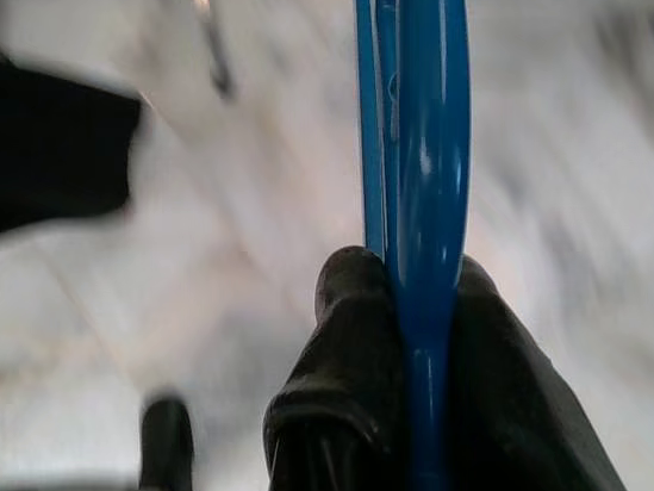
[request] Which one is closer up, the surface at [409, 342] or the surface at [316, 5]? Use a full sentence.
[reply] Comparing the surface at [409, 342] and the surface at [316, 5], the smaller distance from the camera belongs to the surface at [409, 342].
